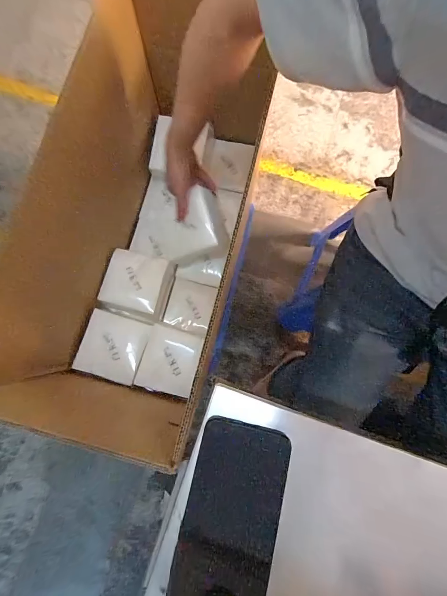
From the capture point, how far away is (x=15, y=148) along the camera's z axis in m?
1.12

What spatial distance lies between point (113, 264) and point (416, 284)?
1.729ft

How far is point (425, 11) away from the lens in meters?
0.15

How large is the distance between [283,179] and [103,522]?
1.31 metres

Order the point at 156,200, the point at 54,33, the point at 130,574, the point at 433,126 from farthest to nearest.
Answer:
the point at 54,33 → the point at 130,574 → the point at 156,200 → the point at 433,126

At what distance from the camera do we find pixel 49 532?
3.083 feet

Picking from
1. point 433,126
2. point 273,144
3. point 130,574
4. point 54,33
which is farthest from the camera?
point 54,33

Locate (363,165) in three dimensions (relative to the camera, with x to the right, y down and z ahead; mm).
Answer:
(541, -519, 1133)

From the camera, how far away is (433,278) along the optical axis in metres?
0.41

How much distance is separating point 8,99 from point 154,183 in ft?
3.15

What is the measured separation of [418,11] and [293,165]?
1064 mm

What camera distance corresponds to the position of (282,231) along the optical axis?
107.8 cm

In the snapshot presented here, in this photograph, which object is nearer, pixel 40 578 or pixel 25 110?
pixel 40 578

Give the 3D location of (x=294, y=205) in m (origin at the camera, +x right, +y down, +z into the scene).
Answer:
(0.268, -0.356, 1.105)

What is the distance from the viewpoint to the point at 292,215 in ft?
3.60

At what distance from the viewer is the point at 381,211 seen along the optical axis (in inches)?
17.34

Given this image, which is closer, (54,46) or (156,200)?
(156,200)

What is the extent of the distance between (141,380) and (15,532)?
84.4 cm

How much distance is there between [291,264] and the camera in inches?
42.23

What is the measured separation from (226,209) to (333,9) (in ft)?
1.82

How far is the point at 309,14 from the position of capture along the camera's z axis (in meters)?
0.22

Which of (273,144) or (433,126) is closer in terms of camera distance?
(433,126)

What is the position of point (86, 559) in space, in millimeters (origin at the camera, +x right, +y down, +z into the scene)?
(-416, 787, 944)
